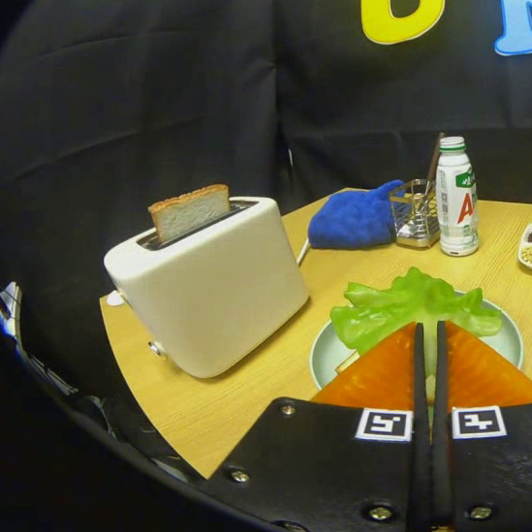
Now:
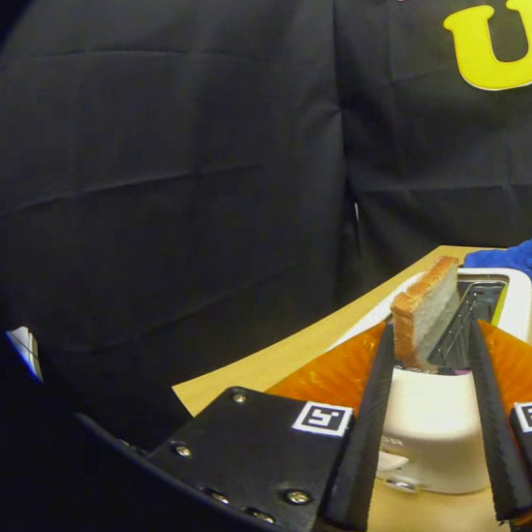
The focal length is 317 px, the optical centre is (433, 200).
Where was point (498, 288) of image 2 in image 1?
[244, 209]
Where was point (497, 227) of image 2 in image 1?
[390, 173]
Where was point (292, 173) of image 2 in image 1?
[225, 126]
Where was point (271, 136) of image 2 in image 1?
[208, 95]
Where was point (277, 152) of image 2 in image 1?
[213, 108]
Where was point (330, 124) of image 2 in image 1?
[266, 79]
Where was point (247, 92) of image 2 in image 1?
[189, 60]
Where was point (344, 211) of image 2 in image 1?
[276, 156]
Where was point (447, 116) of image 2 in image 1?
[351, 70]
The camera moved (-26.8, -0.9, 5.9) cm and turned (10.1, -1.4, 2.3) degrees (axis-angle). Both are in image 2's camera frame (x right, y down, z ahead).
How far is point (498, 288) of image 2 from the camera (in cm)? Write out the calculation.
Match in image 1: (244, 209)
Lens distortion: too large to triangulate
Depth ≈ 25.6 cm
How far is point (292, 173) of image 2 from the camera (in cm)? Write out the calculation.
Match in image 1: (225, 126)
Lens distortion: too large to triangulate
Depth ≈ 86.8 cm
